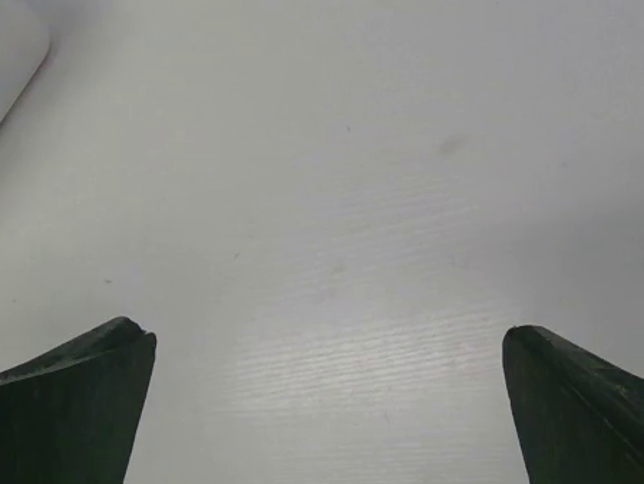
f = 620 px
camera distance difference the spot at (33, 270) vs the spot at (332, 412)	4.5 inches.
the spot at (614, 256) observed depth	13.7 inches.
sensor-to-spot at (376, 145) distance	16.6 inches.
